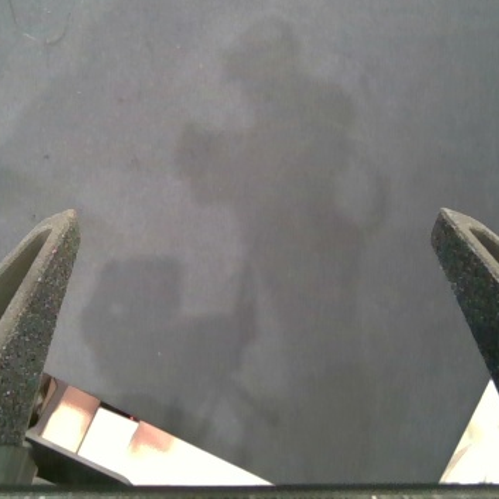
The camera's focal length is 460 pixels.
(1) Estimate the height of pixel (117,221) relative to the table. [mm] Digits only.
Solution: 0
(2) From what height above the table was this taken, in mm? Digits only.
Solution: 356
